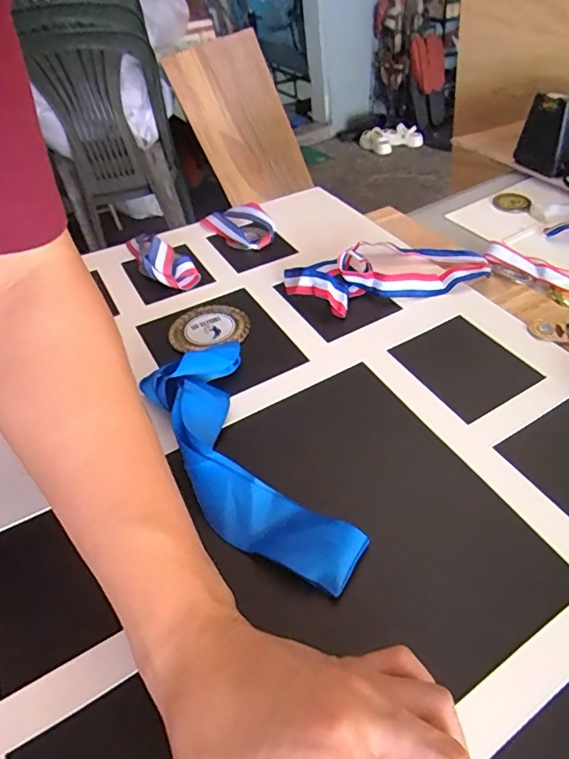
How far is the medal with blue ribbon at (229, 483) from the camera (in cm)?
37.8
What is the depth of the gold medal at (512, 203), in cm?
65.7
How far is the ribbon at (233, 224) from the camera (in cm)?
59.4
